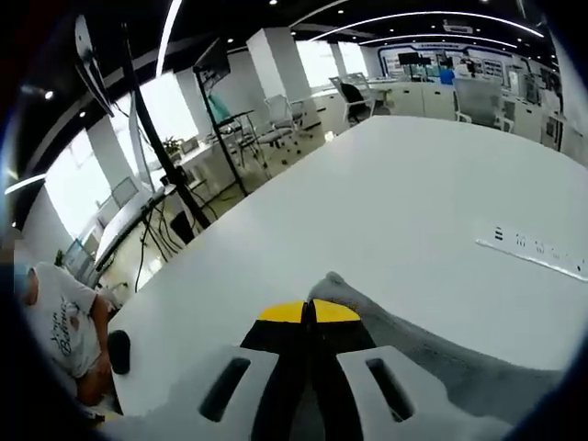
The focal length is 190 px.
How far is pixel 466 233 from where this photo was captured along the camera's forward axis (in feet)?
0.618

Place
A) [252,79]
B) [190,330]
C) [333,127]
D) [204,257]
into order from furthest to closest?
[252,79]
[333,127]
[204,257]
[190,330]

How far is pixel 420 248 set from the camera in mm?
204

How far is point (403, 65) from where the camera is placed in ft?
11.792

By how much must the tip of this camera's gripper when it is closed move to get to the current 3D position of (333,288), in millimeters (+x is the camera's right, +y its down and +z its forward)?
(21, 26, 77)

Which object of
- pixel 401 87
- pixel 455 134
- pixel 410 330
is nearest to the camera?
pixel 410 330

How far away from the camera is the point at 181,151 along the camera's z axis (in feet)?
7.238

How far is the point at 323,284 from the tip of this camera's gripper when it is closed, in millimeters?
89

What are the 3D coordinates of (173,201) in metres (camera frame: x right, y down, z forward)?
(-1.480, -0.149, 1.837)

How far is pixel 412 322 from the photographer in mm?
142

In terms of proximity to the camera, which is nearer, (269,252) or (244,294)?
(244,294)

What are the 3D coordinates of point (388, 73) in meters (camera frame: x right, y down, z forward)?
(2.762, -4.651, 4.656)

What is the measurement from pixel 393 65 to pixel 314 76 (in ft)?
9.182

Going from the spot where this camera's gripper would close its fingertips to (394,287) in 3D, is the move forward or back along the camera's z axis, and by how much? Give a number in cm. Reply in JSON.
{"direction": "forward", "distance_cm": 5.2}

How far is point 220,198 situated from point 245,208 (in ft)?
7.693

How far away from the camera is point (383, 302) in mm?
171

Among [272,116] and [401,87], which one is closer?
[401,87]

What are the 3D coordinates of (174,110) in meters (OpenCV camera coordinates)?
(-2.727, -2.190, 2.965)

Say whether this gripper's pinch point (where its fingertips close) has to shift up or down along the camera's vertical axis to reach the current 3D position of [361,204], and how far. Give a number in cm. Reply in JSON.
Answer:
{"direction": "up", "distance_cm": 7.2}

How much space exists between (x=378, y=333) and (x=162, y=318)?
1.044ft

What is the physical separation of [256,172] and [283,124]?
2.772 feet

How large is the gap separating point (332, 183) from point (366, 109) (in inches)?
80.08

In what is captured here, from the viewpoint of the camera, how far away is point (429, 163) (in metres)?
0.336

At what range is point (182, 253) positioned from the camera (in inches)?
13.88

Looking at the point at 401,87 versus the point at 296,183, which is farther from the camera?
the point at 401,87

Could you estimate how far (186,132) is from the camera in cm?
330.1

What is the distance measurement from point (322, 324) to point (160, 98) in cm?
467.9
